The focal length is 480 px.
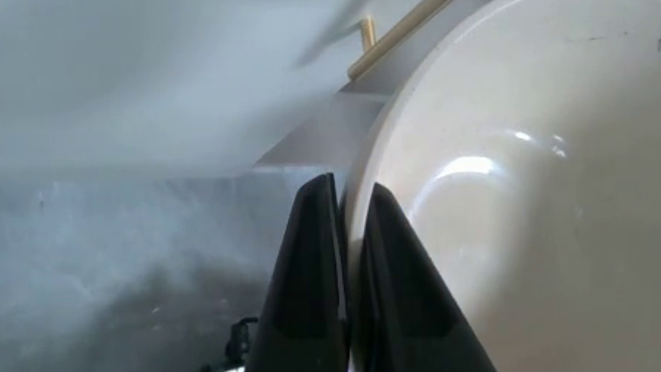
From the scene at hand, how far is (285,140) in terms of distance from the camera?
757mm

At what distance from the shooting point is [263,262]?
0.842m

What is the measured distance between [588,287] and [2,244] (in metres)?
0.758

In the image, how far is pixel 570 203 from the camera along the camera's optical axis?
170mm

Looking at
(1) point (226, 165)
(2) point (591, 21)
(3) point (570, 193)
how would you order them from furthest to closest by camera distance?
(1) point (226, 165), (3) point (570, 193), (2) point (591, 21)

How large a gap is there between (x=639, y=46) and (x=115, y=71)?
30.6 cm

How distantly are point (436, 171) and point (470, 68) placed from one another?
3.5 cm

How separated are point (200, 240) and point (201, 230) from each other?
0.058ft

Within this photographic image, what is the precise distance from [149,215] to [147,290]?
122 millimetres

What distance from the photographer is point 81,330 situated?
2.290ft

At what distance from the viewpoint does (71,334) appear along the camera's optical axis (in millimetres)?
690

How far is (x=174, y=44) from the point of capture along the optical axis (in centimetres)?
30.5

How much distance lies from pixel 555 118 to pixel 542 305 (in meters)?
0.064

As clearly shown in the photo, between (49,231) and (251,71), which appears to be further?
(49,231)

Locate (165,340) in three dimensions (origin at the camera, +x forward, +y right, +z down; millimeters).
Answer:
(749, -270, 252)

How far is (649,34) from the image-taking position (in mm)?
137

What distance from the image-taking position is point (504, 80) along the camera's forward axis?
0.150 meters

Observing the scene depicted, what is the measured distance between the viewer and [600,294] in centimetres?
16.2

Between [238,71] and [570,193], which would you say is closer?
[570,193]

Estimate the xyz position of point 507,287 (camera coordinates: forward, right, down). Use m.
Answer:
(0.168, 0.062, 0.036)

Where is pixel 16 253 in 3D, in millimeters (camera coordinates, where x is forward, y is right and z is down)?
(671, -463, 99)

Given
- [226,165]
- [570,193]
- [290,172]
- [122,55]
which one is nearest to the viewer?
[570,193]

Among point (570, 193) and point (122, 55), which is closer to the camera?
point (570, 193)
